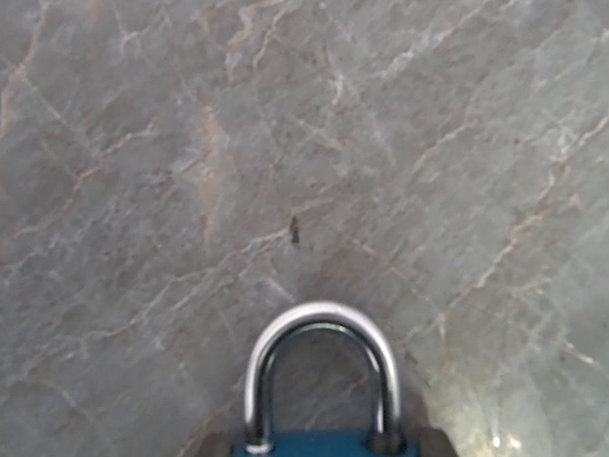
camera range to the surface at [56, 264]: 101 millimeters
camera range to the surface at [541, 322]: 97 millimeters
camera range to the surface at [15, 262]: 102 millimeters
